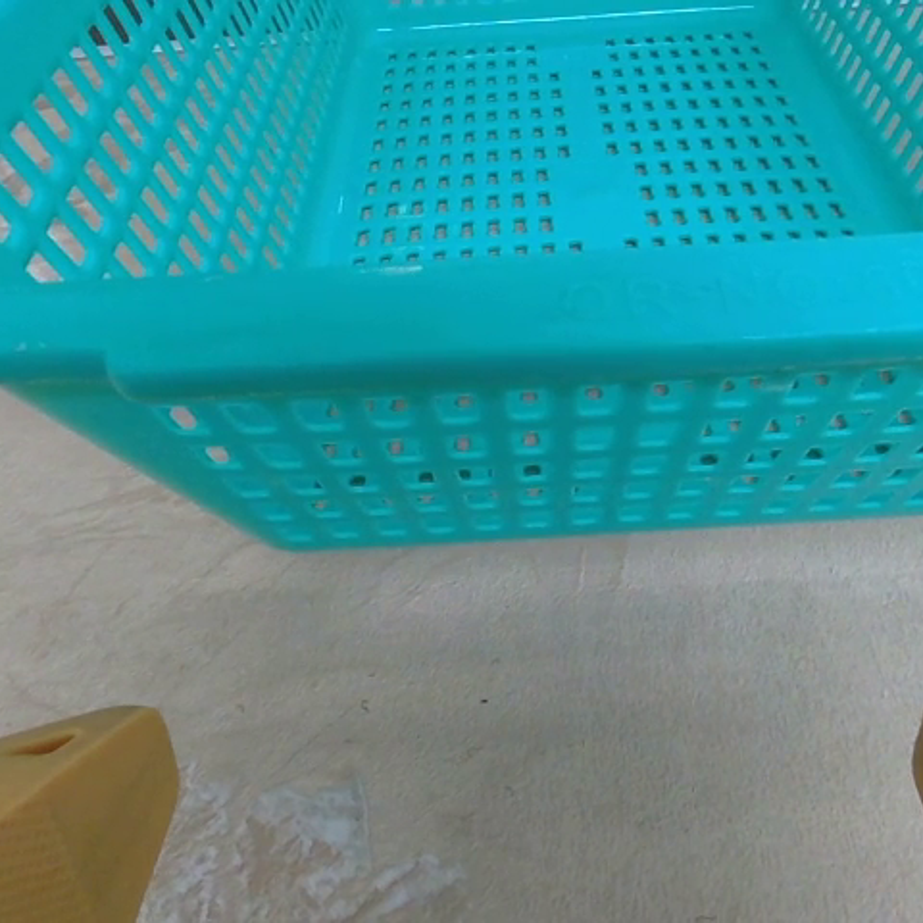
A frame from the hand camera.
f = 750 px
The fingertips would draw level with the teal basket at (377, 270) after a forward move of 1.1 cm.
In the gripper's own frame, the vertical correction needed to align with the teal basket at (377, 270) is 5.5 cm up.
